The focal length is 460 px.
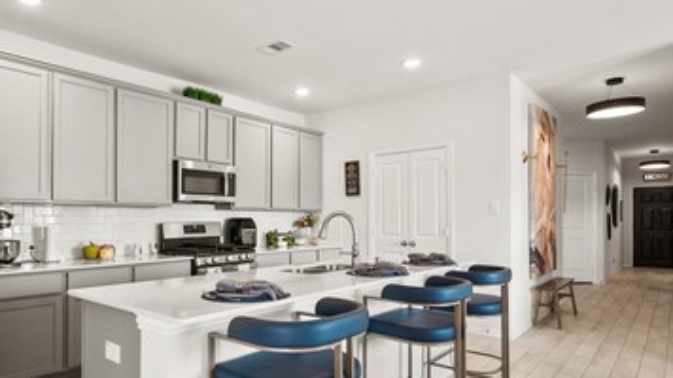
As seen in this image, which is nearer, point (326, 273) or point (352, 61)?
point (326, 273)

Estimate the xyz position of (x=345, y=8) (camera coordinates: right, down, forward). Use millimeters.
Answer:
(31, -1250, 3470)

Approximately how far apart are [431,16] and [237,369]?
296 centimetres

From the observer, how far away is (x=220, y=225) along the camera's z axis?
507 centimetres

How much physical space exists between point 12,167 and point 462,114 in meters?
4.23

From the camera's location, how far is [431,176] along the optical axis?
5.37m

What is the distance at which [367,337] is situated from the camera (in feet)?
8.51

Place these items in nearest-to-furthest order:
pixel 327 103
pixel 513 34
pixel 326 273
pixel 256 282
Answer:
pixel 256 282
pixel 326 273
pixel 513 34
pixel 327 103

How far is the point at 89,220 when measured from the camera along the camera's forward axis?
12.7 ft

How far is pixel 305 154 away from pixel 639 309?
4.89m

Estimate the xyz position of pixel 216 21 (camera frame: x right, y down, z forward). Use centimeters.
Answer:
(-92, -123, 356)

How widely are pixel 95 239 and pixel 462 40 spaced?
141 inches

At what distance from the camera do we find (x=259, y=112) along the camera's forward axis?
231 inches

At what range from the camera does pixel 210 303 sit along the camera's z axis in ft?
5.84

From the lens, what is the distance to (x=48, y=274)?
119 inches

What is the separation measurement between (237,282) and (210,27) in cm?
233

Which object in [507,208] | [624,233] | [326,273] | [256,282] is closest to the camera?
[256,282]

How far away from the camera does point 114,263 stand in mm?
3418

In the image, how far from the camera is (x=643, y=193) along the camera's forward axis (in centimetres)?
1209

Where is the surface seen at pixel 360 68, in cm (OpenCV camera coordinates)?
(19, -114, 475)

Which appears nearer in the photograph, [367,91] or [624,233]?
[367,91]

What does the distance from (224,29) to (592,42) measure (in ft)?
10.0

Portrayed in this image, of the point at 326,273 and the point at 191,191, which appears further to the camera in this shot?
the point at 191,191
